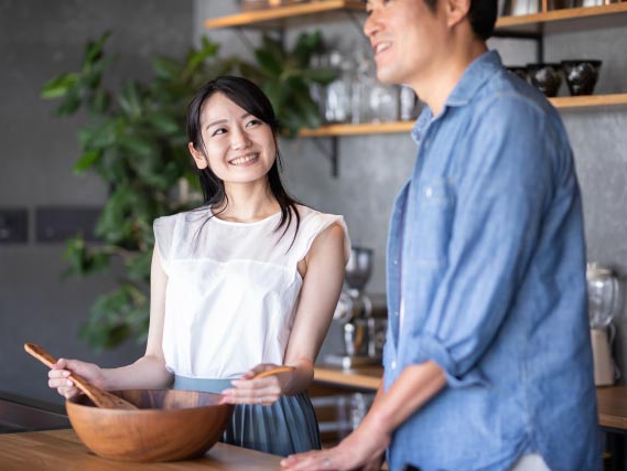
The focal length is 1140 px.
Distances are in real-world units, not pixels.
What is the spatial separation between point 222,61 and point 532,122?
10.9 feet

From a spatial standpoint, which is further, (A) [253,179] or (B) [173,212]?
(B) [173,212]

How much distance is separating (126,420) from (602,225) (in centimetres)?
225

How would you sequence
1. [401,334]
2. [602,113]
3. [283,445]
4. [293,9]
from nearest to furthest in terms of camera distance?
[401,334] → [283,445] → [602,113] → [293,9]

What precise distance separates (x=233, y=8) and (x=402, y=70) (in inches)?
138

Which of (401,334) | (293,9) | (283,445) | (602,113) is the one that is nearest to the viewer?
(401,334)

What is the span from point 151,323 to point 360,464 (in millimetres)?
840

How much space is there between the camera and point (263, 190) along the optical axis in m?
2.44

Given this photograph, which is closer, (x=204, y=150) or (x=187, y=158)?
(x=204, y=150)

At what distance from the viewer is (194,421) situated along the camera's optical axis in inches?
73.1

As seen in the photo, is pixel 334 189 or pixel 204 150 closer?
pixel 204 150

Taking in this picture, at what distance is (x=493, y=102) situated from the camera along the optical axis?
1.66m

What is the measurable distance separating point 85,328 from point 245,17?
4.81ft

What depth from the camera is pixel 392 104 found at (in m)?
4.16

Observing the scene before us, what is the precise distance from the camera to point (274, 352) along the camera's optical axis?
7.53ft

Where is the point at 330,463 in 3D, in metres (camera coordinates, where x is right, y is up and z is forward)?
(0.02, -0.34, 1.72)

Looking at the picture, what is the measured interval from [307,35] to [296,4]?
0.21m

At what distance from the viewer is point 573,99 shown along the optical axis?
3.45 m

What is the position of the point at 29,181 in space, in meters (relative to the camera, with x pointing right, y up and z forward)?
(-1.23, 0.23, 4.96)

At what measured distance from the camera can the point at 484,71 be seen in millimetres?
1725

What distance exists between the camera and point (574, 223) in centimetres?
171

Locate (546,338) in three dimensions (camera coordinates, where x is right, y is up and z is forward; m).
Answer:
(0.34, -0.15, 1.67)

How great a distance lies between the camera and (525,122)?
164 cm
